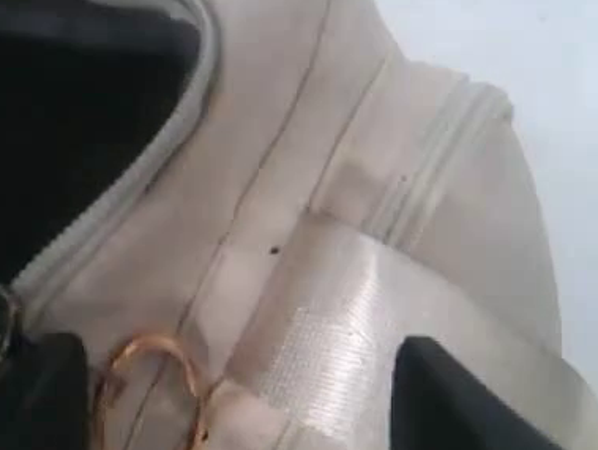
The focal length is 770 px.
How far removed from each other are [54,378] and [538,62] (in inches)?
11.65

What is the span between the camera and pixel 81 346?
0.363ft

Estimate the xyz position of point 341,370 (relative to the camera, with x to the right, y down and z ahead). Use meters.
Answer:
(0.008, 0.027, 0.148)

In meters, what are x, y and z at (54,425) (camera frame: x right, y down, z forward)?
(-0.031, 0.025, 0.097)

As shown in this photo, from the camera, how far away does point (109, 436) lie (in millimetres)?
125

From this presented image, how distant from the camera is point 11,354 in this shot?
0.344 feet

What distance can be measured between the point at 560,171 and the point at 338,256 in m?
0.19

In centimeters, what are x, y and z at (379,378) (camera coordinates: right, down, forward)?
(1.5, 2.8, 14.9)

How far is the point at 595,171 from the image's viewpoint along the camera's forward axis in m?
0.32

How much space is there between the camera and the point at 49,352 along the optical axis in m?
0.11

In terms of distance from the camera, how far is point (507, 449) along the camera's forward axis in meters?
0.09

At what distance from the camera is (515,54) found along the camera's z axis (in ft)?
1.14

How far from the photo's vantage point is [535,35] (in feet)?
1.16

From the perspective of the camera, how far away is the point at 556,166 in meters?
0.32
